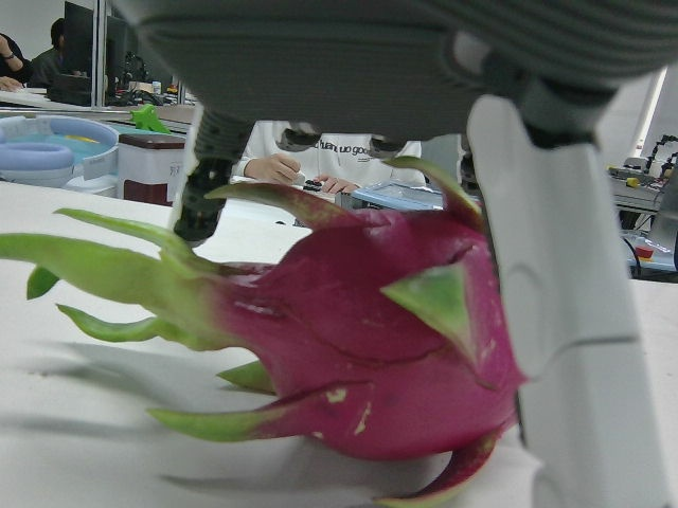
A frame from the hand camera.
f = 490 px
the fruit seen at (371,340) camera range: 12.6 centimeters.
the point at (385,17) vs the point at (443,189) closest: The point at (385,17).
closer one (the point at (451,207), the point at (648,34)): The point at (648,34).
viewer distance to the point at (457,53): 8.0 centimeters.
lens-to-point at (305,391) distance: 13.7 centimeters.
